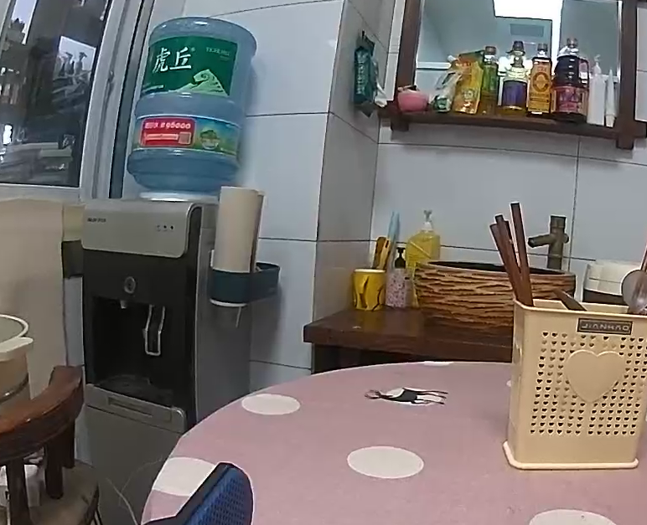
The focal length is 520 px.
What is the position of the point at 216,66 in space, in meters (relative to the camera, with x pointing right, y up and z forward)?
(-0.248, 0.419, 1.045)

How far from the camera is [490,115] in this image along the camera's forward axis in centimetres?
132.2

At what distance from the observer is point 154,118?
1.038 metres

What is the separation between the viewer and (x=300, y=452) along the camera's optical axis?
471 millimetres

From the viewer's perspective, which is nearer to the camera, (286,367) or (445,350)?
(445,350)

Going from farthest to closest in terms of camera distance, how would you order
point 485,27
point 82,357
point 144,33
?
point 485,27, point 144,33, point 82,357

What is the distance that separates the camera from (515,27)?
137.6 centimetres

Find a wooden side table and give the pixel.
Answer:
(401, 333)

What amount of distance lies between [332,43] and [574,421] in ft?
3.359

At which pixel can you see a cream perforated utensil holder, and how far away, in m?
(582,385), 0.407 m

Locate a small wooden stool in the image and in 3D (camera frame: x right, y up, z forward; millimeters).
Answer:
(32, 442), at (-316, -169, 451)

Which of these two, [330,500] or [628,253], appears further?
[628,253]

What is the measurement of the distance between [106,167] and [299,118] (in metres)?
0.500

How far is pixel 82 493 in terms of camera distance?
0.563m

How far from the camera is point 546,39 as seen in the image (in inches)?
52.85

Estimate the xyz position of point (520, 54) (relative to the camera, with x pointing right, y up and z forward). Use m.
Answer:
(0.522, 0.608, 1.301)

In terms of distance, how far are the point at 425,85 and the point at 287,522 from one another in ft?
4.570

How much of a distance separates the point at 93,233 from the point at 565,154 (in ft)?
4.075

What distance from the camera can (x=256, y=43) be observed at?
1.155 metres

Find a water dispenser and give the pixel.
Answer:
(149, 308)

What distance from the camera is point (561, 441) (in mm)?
416
